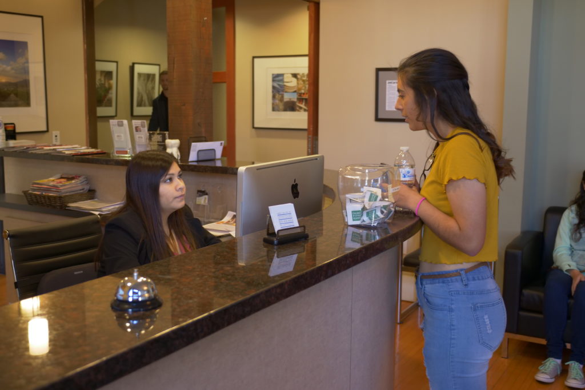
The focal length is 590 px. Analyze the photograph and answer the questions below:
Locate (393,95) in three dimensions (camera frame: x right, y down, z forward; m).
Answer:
(0.88, -0.86, 5.14)

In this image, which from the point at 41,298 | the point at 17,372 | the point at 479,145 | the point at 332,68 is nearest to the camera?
the point at 17,372

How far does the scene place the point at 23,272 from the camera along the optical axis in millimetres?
2793

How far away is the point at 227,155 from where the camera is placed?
24.3 ft

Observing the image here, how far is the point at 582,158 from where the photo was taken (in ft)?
14.8

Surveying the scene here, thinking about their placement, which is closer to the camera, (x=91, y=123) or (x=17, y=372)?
(x=17, y=372)

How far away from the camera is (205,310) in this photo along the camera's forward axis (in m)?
1.13

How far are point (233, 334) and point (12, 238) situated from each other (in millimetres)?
1860

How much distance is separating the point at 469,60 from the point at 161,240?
3.28m

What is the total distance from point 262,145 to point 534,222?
11.6ft

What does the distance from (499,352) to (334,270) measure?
9.48 feet

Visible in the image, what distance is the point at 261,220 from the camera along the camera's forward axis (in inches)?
84.8

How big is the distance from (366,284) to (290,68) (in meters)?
5.33

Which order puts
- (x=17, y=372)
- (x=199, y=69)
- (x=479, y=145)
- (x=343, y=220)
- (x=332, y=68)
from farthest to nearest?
(x=332, y=68) > (x=199, y=69) > (x=343, y=220) > (x=479, y=145) > (x=17, y=372)

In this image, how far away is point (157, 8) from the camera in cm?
800

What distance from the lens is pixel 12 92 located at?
5797mm

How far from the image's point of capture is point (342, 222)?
2066 millimetres

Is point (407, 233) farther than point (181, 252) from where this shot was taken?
No

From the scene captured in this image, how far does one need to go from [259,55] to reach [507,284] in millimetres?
4333

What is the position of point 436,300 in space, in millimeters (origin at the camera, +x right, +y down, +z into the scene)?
(447, 328, 1835)

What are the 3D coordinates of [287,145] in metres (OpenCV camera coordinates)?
(-0.06, -0.59, 7.07)

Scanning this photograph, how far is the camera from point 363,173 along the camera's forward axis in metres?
2.03
